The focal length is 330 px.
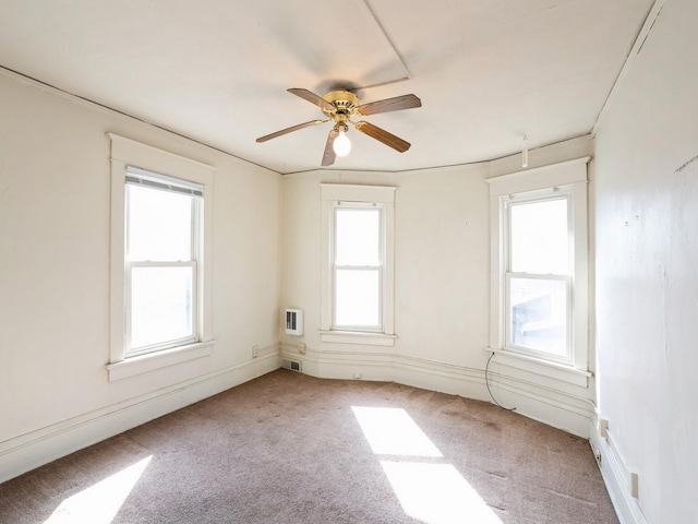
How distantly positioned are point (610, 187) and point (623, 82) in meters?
0.60

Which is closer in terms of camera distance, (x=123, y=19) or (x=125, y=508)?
(x=123, y=19)

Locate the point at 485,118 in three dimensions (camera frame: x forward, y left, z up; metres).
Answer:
(2.42, -1.01, 1.06)

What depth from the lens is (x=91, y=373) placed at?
238 centimetres

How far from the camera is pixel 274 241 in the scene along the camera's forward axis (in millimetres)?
4102

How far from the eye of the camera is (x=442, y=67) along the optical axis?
1.80m

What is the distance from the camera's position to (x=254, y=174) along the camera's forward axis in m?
3.78

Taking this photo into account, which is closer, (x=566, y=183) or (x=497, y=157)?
(x=566, y=183)

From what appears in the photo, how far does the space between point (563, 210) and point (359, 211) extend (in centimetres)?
205

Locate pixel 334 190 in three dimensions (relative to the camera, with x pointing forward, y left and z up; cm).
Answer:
(386, 17, 84)

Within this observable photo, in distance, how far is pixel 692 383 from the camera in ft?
3.52

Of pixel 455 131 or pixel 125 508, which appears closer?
pixel 125 508

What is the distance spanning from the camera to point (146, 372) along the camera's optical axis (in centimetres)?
274

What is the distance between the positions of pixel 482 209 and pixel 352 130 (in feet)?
5.19

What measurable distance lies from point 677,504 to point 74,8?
3113mm

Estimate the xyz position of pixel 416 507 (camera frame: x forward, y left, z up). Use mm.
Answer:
(1841, -377, -1377)

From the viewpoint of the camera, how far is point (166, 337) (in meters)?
2.97

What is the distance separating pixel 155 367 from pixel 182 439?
0.66 metres

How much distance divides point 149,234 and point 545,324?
360cm

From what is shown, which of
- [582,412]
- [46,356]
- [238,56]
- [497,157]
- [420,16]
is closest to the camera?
[420,16]

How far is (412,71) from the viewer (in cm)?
185

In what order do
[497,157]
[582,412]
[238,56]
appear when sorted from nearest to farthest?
[238,56]
[582,412]
[497,157]

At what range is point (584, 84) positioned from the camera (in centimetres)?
195
